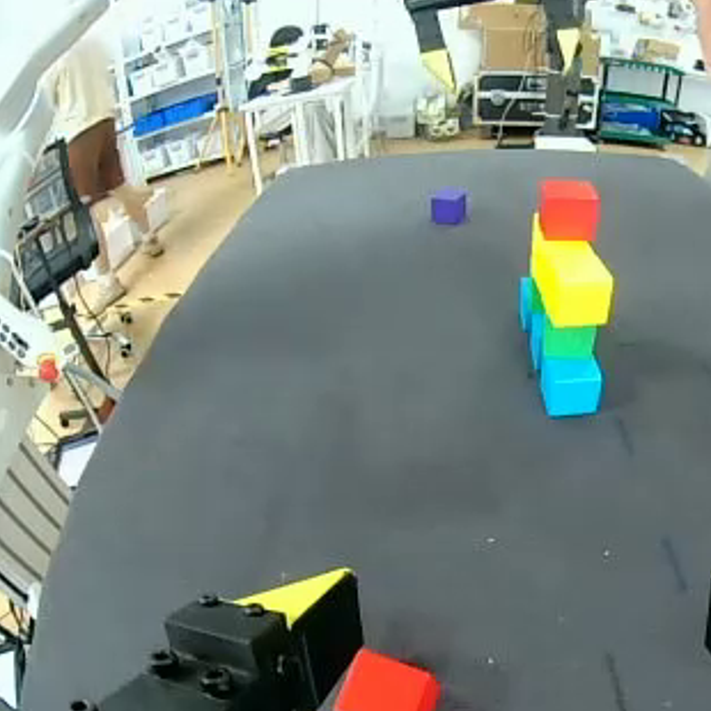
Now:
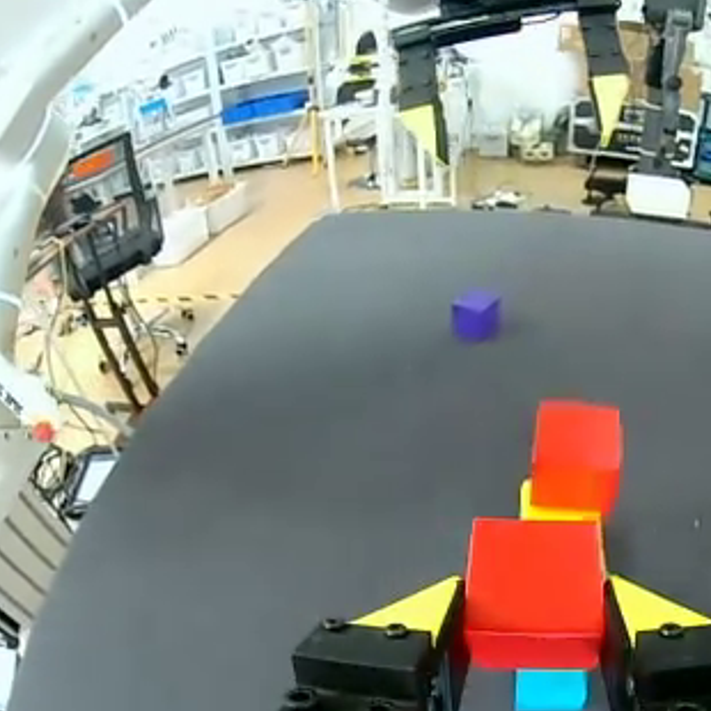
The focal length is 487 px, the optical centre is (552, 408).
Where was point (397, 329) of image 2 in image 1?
[385, 227]
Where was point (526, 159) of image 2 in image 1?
[433, 136]
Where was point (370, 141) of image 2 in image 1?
[283, 132]
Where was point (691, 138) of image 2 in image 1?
[592, 101]
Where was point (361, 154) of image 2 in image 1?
[273, 149]
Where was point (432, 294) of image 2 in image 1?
[406, 205]
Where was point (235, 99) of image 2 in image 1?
[144, 110]
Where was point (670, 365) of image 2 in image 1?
[605, 231]
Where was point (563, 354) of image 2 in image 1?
[521, 229]
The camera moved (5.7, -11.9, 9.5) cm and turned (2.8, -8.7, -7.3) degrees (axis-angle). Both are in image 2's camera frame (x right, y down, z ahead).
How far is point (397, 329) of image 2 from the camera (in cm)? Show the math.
In image 1: (385, 227)
Lens distortion: too large to triangulate
Estimated depth: about 41.6 cm
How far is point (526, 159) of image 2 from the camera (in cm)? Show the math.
In image 1: (433, 136)
Lens distortion: too large to triangulate
Estimated depth: about 334.0 cm
